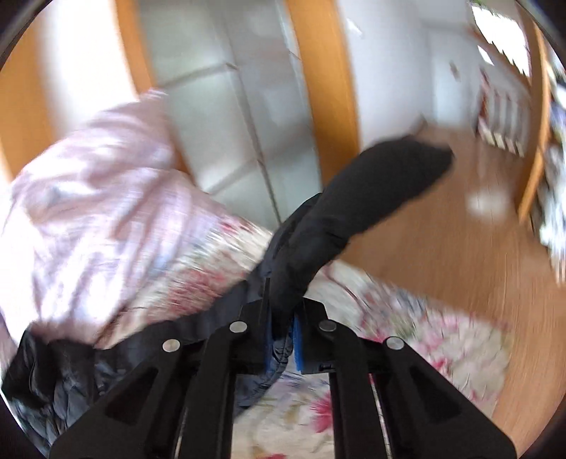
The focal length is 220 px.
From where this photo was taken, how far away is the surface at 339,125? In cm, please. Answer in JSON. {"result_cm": 117.6}
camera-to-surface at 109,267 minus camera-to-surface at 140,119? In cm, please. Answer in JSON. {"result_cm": -5.7}
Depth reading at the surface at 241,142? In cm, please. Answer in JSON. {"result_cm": 105.5}
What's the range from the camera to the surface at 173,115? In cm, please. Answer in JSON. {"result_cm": 74.8}
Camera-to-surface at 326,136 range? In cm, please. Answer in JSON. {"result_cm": 128.0}
